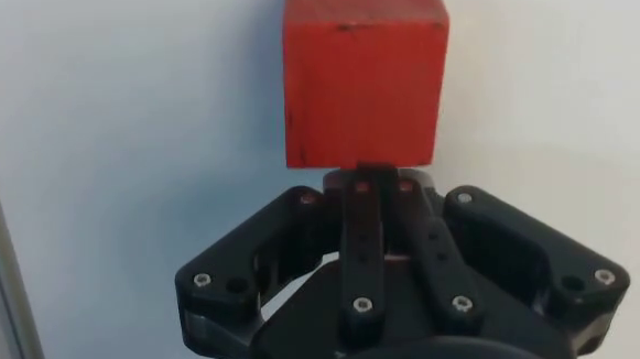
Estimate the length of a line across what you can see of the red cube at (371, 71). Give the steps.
True span ≈ 4.2 cm
Opposite edges: (283, 71), (443, 71)
Span in the image = 443 - 283 = 160 px
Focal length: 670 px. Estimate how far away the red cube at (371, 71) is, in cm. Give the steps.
Depth = focal length × true span / span in the image = 670 × 4.2 / 160 = 17.6 cm
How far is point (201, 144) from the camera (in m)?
0.28
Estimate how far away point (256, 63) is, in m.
0.26
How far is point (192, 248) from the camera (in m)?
0.32
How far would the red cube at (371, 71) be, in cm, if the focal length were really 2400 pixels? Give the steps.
Depth = focal length × true span / span in the image = 2400 × 4.2 / 160 = 63.0 cm
